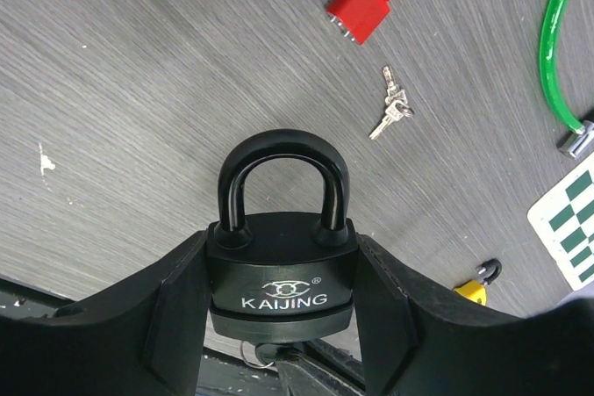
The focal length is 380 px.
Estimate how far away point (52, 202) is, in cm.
26.9
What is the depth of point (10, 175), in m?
0.249
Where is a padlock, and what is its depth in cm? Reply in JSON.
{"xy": [474, 284], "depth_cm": 52.7}
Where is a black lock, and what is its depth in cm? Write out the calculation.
Pixel: (280, 253)
Edges: (208, 236), (355, 236)
Size in the image = 355 - 208 = 147 px
Actual size ~ 5.2 cm
Distance from the camera = focal length * actual size / size in the image = 380 * 5.2 / 147 = 13.4 cm
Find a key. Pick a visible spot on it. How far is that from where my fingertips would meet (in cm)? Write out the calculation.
Where the fingertips would meet: at (278, 243), depth ~ 14.9 cm
Key: at (397, 108), depth ~ 32.4 cm
Ahead = object depth - fingertip depth = 32.4 - 14.9 = 17.5 cm
Right of the fingertips ~ 9.7 cm
Down from the fingertips ~ -9.4 cm
Distance = sqrt(ahead**2 + right**2 + down**2) = sqrt(17.5**2 + 9.7**2 + (-9.4)**2) = 22.1 cm
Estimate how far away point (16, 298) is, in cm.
29.9
